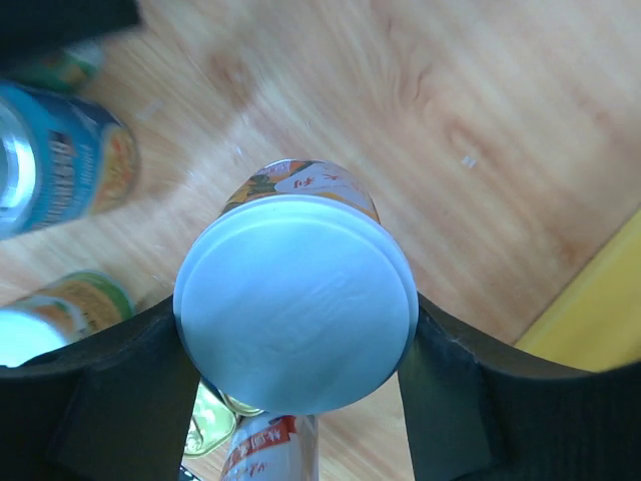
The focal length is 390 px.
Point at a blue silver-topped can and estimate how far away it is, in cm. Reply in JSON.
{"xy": [70, 164], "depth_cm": 20.9}
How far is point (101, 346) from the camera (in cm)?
8.4
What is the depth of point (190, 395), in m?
0.120
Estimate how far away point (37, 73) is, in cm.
23.0
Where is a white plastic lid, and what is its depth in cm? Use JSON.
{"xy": [296, 303], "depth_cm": 10.0}
